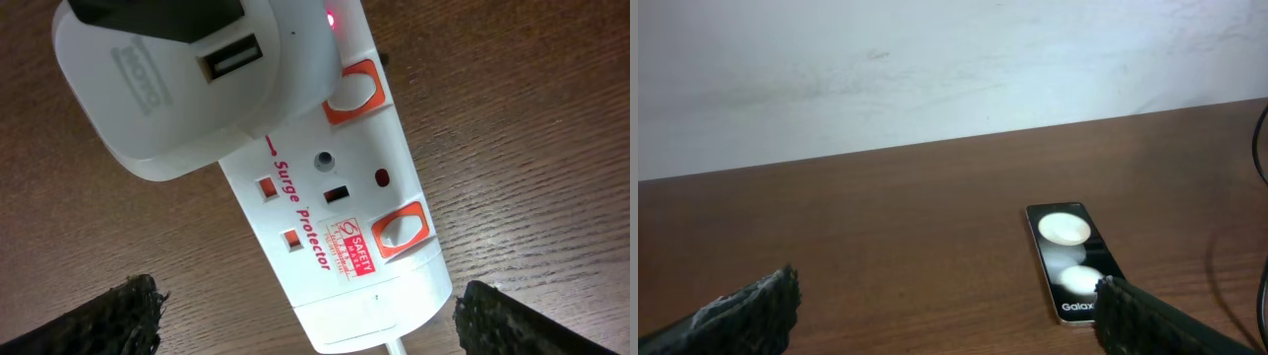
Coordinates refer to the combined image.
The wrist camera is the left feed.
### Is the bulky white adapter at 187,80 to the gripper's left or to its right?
left

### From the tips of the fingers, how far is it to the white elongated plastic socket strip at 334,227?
The fingertips are 3.0 cm from the white elongated plastic socket strip at 334,227.

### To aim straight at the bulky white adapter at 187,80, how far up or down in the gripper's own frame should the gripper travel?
Should be 6.1 cm up.

